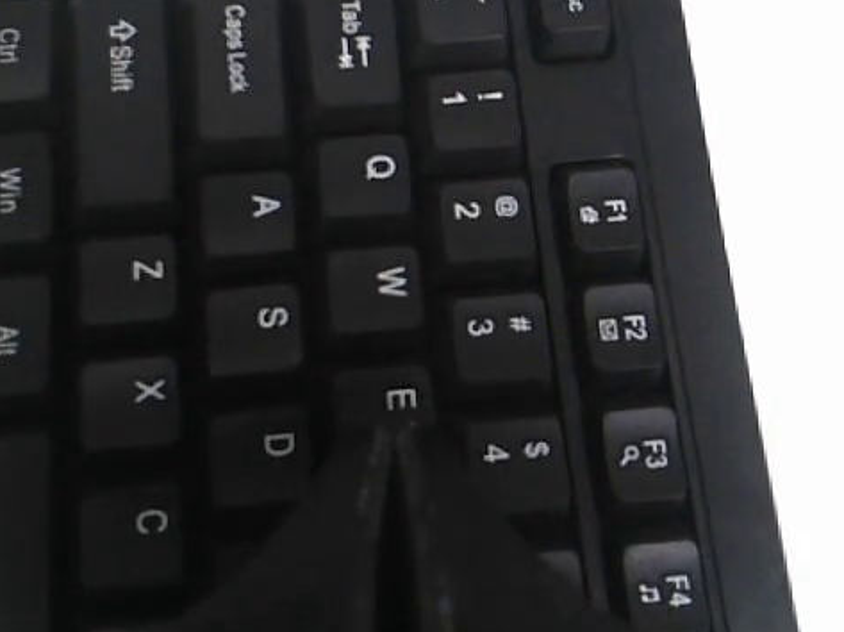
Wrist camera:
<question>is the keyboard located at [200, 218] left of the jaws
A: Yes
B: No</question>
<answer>A: Yes</answer>
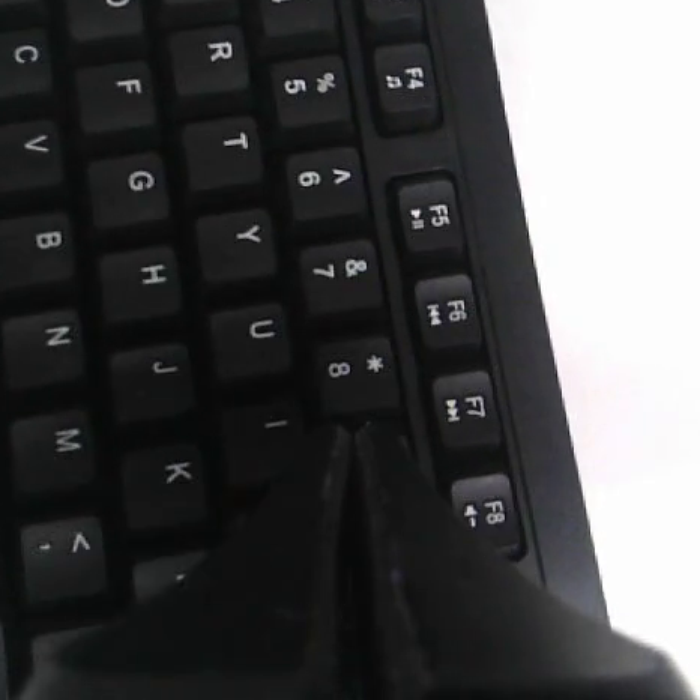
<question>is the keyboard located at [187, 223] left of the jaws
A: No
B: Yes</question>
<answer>B: Yes</answer>
